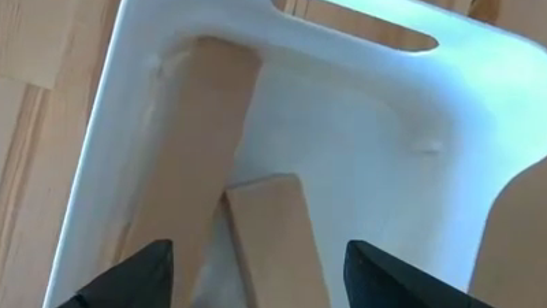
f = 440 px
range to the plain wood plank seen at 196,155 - 0.173 metres
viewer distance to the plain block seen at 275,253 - 0.177 metres
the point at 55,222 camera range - 0.183 metres
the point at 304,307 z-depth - 0.179 metres
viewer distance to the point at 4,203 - 0.179 metres
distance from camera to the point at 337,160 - 0.213 metres
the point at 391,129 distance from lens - 0.220 metres
